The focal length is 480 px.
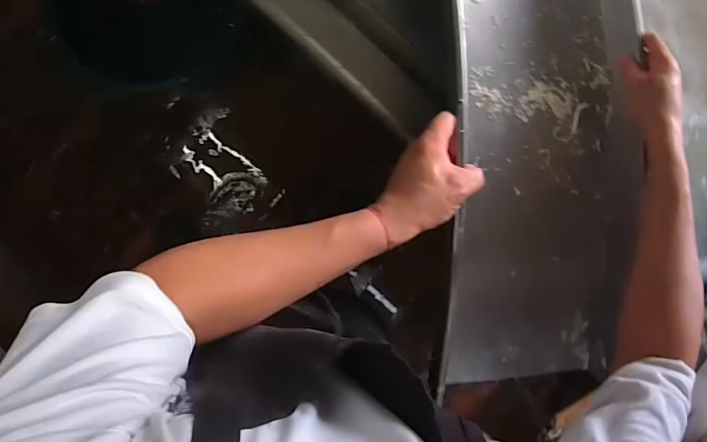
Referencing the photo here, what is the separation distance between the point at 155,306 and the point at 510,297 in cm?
42.3

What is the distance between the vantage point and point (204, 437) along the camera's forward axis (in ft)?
0.76

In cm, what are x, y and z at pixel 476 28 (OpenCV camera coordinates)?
(15.4, -21.9, 52.4)

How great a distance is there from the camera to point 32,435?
17.2 centimetres

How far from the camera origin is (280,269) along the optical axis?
1.309ft

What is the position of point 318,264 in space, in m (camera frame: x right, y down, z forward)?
(-0.030, 0.037, 0.412)

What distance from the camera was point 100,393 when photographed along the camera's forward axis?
0.742ft

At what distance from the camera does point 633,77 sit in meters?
0.45

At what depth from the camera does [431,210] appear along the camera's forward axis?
432mm

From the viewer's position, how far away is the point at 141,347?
0.923ft

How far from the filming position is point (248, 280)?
39.4 cm

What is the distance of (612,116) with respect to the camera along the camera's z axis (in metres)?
0.54

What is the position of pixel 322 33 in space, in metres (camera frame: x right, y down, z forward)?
(-0.037, -0.255, 0.620)
